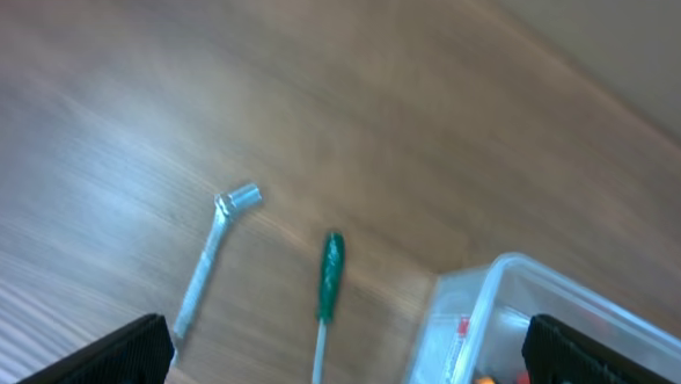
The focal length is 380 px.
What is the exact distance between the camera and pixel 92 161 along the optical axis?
298 millimetres

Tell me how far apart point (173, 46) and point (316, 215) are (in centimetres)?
19.8

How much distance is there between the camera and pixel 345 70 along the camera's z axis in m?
0.382

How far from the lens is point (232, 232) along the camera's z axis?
311mm

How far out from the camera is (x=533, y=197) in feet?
1.320

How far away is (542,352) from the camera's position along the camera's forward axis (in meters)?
0.085

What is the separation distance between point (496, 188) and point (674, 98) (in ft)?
0.900

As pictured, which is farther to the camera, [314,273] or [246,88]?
[246,88]

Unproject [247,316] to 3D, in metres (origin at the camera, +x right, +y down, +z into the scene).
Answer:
(-0.074, 0.098, 0.298)

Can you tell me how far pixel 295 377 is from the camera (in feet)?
0.966

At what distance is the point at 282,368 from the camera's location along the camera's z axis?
0.964ft

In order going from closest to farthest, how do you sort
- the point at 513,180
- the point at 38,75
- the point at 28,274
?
1. the point at 28,274
2. the point at 38,75
3. the point at 513,180

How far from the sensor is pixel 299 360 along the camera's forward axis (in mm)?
298

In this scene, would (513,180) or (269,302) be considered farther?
(513,180)

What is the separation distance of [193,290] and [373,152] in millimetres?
199

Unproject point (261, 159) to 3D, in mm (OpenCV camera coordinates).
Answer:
(-70, -28, 334)

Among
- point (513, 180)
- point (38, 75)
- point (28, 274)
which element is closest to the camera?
point (28, 274)

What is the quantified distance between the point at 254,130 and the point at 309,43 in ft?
0.365

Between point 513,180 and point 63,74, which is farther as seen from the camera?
point 513,180

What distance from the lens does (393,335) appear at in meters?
0.323

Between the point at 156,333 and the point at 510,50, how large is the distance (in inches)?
19.06

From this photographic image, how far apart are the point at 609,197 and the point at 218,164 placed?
0.438 meters

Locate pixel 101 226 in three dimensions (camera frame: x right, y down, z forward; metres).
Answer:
(-0.181, 0.026, 0.287)
